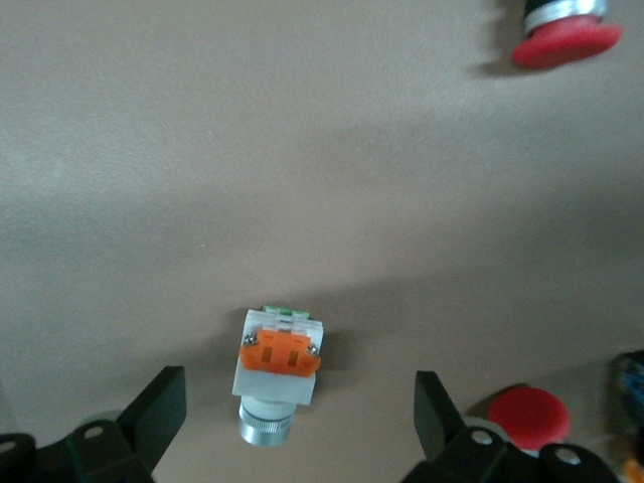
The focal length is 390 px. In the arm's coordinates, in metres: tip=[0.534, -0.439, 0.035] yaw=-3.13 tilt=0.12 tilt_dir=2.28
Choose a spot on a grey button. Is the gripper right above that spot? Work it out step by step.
Grey button: pixel (279, 370)
Where the gripper would land: (300, 381)
Error right in the picture: about -0.009 m
Error up in the picture: about 0.006 m
Picture right, in the arm's axes = (cos(yaw), sin(yaw)) = (cos(-3.13), sin(-3.13)) = (-1.000, -0.012)
Picture up, in the arm's axes = (-sin(yaw), cos(yaw)) = (0.012, -1.000)
Move = error right * picture right + error up * picture up = -0.009 * (-1.000, -0.012) + 0.006 * (0.012, -1.000) = (0.009, -0.006) m
Goal = tip + move = (0.534, -0.439) + (0.009, -0.006) = (0.543, -0.445) m
Length of the move = sqrt(0.009^2 + (-0.006)^2) = 0.011 m
Lined up (within 0.02 m)? 0.011 < 0.02, so yes
